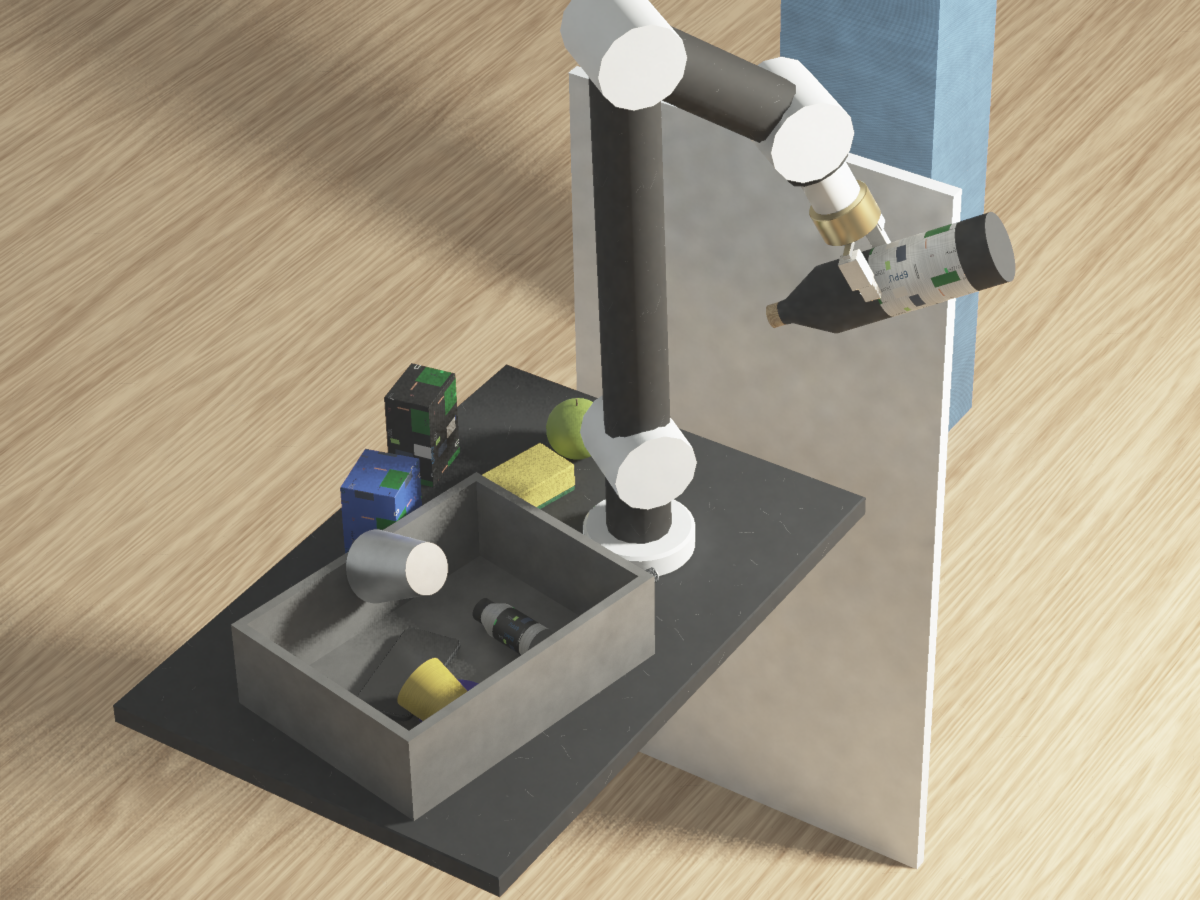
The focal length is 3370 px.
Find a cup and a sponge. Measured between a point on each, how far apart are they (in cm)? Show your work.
Cup: at (394, 567), depth: about 395.9 cm
Sponge: at (535, 476), depth: about 427.5 cm
Gap across the image: about 19.1 cm
Depth gap = 427.5 - 395.9 = 31.6 cm
Total distance = sqrt(gap across the image^2 + depth gap^2) = sqrt(19.1^2 + 31.6^2) = 36.9 cm
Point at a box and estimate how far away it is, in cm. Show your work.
Position in the image: (424, 420)
Opposite edges: (418, 365), (425, 485)
Size in the image = sqrt((425 - 418)^2 + (485 - 365)^2) = 120 px
Physical size: about 15.5 cm
Depth = focal length * physical size / size in the image = 3370 * 15.5 / 120 = 435.3 cm
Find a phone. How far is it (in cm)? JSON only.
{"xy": [402, 667], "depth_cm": 401.9}
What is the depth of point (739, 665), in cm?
487.5
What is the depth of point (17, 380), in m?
5.906
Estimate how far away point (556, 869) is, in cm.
490.1
